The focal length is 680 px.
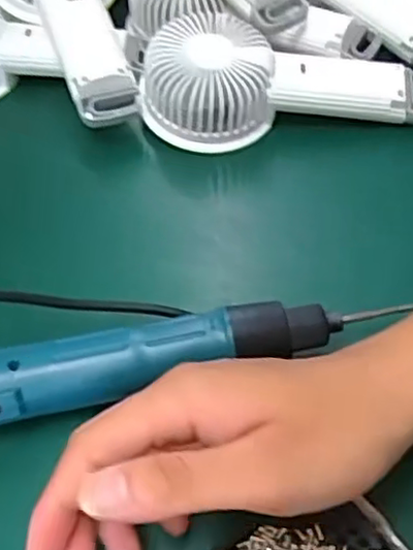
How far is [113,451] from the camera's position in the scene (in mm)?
240

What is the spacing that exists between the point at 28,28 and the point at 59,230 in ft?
0.46

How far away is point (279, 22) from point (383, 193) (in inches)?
5.07

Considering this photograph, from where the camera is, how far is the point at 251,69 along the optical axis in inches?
16.33

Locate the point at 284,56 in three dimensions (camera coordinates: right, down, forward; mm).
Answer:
(49, -137, 432)

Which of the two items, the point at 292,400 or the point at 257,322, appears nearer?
the point at 292,400

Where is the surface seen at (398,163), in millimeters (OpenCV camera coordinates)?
(119, -69, 423)

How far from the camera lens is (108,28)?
1.482ft

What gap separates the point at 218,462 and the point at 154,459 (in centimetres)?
2.2

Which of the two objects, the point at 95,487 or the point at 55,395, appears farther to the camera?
the point at 55,395

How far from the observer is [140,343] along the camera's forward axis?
30.7cm

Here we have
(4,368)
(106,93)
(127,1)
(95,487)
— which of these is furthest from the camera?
(127,1)

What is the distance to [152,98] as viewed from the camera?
1.397 ft

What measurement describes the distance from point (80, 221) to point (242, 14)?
0.17 metres

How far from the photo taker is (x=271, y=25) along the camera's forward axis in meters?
0.44

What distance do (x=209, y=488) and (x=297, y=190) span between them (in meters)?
0.24

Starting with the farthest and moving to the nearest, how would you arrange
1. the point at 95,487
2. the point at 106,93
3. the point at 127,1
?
the point at 127,1 → the point at 106,93 → the point at 95,487

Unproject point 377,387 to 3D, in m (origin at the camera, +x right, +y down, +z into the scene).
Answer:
(0.062, 0.041, 0.243)

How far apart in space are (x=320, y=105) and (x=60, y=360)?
23.2 cm

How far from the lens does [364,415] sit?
237mm

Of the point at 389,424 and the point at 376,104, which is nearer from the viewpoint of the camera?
the point at 389,424

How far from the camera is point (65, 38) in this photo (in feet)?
1.42

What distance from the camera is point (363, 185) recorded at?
0.42 m
